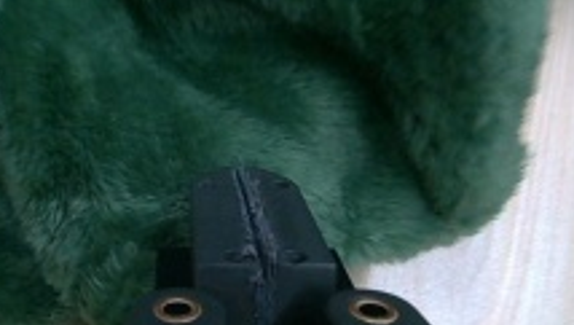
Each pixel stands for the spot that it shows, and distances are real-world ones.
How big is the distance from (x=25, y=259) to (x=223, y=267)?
0.07 metres

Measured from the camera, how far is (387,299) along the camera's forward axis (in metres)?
0.08

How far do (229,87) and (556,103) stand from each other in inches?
5.78

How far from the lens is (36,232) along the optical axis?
12.3 cm

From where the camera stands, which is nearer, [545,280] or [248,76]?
[248,76]

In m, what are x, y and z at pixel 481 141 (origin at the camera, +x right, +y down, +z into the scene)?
(0.036, -0.004, 0.118)

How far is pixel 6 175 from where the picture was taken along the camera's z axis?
12.3 centimetres

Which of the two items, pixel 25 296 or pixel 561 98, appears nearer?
pixel 25 296

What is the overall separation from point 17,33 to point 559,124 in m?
0.19

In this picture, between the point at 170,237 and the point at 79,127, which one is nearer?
the point at 170,237

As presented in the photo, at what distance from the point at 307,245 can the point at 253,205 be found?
0.045 ft

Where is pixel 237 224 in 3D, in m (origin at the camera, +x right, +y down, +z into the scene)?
(-0.008, 0.009, 0.089)

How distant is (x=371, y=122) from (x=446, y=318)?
69 millimetres

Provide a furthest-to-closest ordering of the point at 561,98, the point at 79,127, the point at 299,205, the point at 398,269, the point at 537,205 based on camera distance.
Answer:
the point at 561,98 > the point at 537,205 > the point at 398,269 > the point at 79,127 > the point at 299,205

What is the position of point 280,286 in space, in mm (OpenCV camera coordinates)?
(-1, 17, 80)

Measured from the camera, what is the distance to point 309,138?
0.14m

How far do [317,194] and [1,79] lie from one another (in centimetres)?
7.4

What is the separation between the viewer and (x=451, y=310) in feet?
0.58

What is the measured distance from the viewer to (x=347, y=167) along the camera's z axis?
137 mm

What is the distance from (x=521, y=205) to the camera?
0.20 metres

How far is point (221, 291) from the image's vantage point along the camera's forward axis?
79 mm

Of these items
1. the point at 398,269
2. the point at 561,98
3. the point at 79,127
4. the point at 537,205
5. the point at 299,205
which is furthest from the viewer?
the point at 561,98

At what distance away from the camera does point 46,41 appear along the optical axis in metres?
0.13
